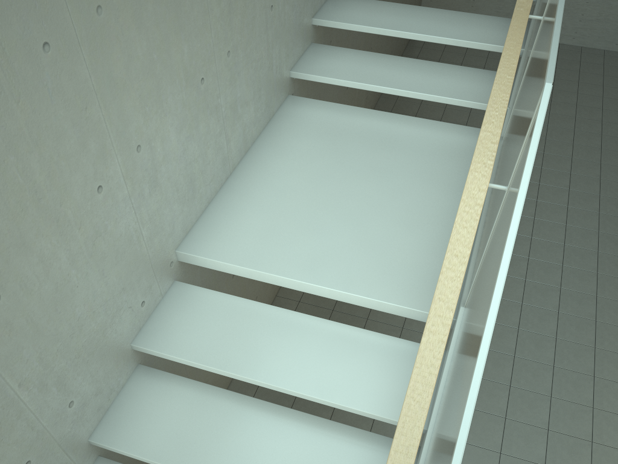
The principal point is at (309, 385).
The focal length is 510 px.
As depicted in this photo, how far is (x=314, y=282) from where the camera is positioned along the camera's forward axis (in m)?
2.62

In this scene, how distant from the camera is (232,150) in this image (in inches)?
122

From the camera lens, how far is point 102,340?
2346 mm

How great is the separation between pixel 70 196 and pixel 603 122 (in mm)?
6988

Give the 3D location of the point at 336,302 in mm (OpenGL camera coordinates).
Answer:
(252, 757, -4699)

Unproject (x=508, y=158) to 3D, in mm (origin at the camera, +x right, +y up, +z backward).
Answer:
(916, 1041, -2354)

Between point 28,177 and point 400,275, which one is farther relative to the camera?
point 400,275

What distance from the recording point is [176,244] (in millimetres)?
2749

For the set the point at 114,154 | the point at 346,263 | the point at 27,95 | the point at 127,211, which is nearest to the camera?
the point at 27,95

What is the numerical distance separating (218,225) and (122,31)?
3.47ft

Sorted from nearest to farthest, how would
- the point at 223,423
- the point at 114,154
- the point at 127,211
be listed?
the point at 114,154 → the point at 127,211 → the point at 223,423

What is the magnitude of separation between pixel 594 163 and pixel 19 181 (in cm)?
636

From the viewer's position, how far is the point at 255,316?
269 centimetres

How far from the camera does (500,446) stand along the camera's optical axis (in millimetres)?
3864

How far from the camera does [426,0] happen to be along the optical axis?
7.88m

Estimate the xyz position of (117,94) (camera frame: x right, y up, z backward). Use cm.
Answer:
(-75, 114, -200)

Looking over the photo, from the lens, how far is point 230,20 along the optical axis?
2660 millimetres

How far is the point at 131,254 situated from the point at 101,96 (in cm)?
66

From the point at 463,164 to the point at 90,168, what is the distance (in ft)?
7.43

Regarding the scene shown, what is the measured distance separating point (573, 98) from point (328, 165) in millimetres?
5534

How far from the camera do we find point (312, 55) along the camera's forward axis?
3.75 m

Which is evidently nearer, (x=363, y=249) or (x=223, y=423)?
(x=223, y=423)

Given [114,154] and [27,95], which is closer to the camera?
[27,95]
